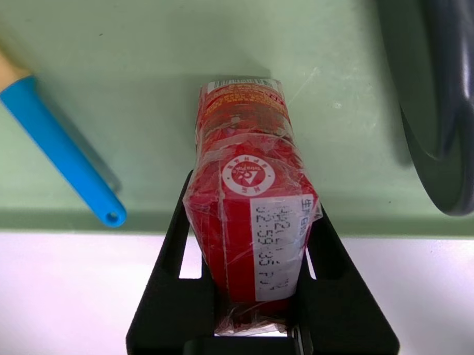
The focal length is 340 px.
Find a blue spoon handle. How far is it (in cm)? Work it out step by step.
Pixel: (60, 149)
Edge pixels: (13, 84), (119, 225)
Size in pixels = sqrt((119 - 13)^2 + (225 - 84)^2) = 176 px
Physical size ≈ 7.9 cm
Depth = focal length * physical size / size in pixels = 340 * 7.9 / 176 = 15.3 cm
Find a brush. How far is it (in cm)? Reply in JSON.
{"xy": [454, 119], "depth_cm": 11.5}
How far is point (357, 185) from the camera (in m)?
0.182
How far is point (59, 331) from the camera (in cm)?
24.3
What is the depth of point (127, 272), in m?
0.215
